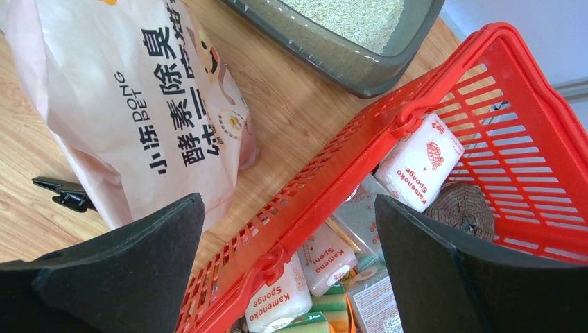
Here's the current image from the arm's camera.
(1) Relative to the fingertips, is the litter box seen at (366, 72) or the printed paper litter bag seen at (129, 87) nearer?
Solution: printed paper litter bag
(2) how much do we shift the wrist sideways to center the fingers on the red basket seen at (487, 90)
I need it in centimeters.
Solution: 21.3 right
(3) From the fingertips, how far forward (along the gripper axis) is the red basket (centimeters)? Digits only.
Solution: 18.0
